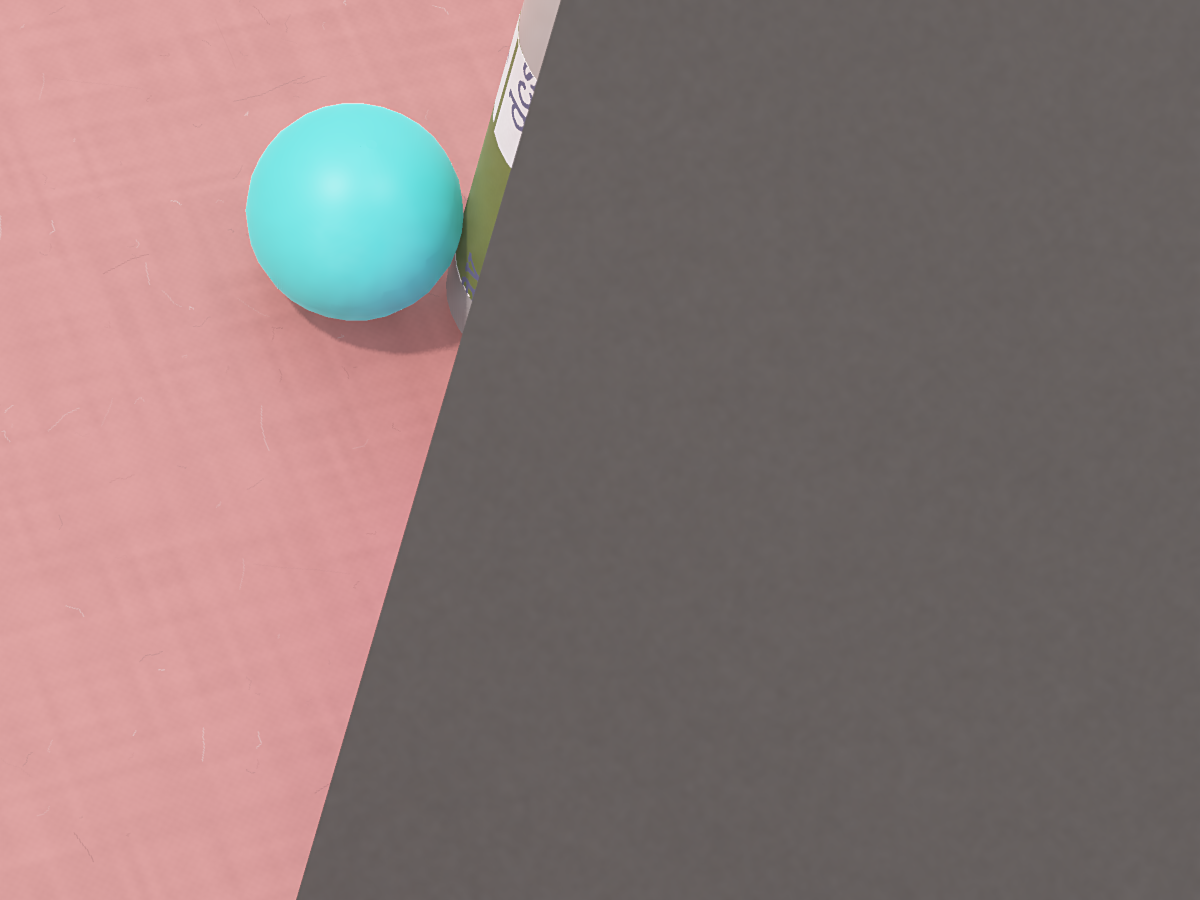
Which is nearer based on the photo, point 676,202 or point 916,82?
point 916,82

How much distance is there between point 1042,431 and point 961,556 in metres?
0.032

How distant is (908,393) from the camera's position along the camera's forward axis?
19.78 inches

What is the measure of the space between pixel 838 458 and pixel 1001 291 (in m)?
0.051

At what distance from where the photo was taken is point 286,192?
97.2 centimetres

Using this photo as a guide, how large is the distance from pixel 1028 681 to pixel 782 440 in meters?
0.047

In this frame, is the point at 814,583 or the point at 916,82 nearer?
the point at 916,82

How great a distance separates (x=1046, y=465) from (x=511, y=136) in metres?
0.470

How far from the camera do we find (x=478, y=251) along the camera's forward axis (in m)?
0.987

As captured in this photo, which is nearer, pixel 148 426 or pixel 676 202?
pixel 676 202

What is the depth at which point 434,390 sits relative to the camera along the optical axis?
1.003 meters

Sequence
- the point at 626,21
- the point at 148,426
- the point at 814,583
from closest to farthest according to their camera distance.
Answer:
the point at 626,21, the point at 814,583, the point at 148,426

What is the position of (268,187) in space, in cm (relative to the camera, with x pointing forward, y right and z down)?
(97.7, -8.5, -6.7)

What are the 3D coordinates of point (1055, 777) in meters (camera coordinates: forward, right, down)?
(0.530, 0.064, 0.046)

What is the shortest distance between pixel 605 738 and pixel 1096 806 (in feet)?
0.334

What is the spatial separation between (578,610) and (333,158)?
0.401 m

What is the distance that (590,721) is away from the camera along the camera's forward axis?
1.980ft

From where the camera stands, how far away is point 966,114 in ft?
1.520

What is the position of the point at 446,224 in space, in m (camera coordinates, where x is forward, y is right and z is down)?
(0.981, -0.040, -0.058)

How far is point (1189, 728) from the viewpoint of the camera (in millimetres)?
504

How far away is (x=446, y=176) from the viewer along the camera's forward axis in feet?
3.226

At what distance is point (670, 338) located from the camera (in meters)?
0.530

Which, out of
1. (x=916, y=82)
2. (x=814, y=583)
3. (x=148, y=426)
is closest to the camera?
(x=916, y=82)
